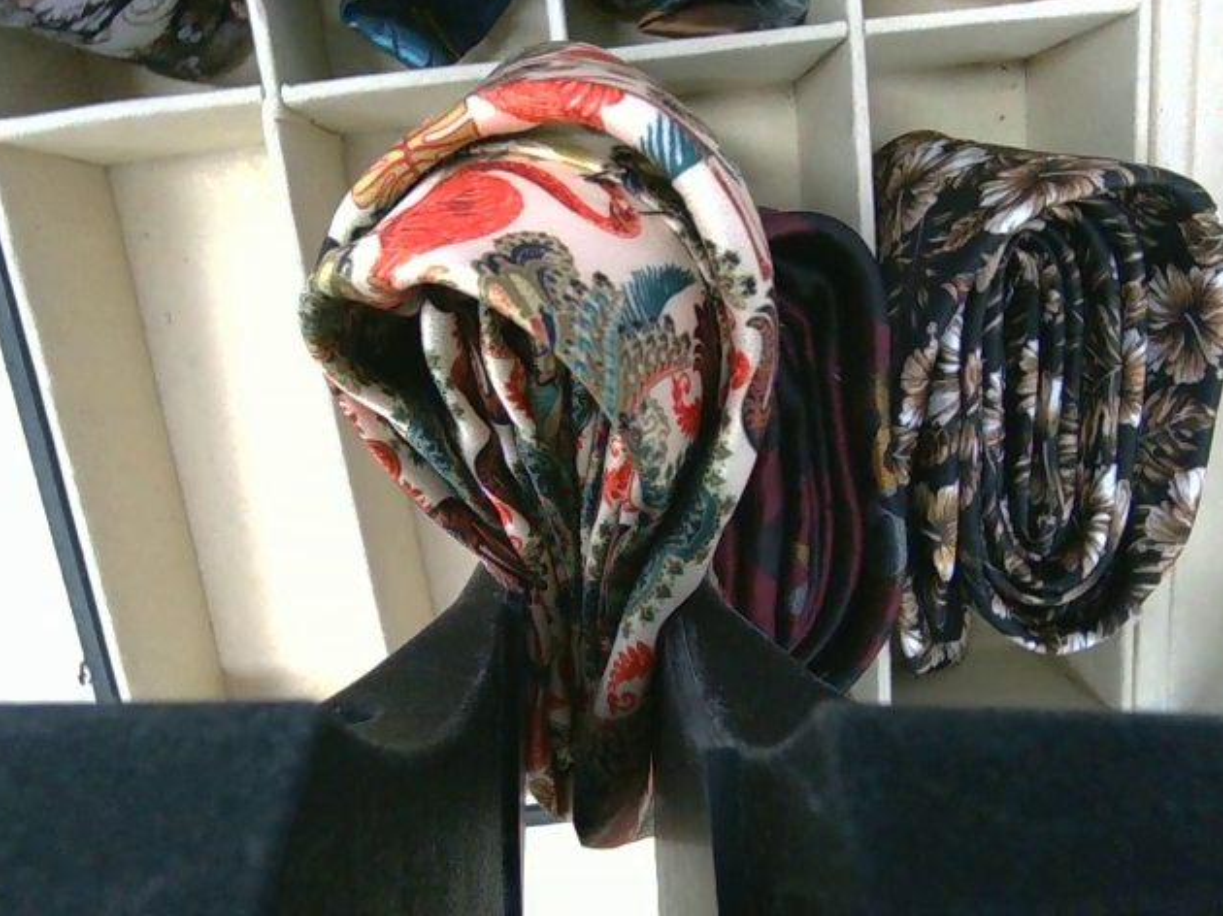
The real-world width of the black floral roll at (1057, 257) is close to 2.5 in.
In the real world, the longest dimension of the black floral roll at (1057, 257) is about 3.9 in.
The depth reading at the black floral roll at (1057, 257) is 7.0 in.
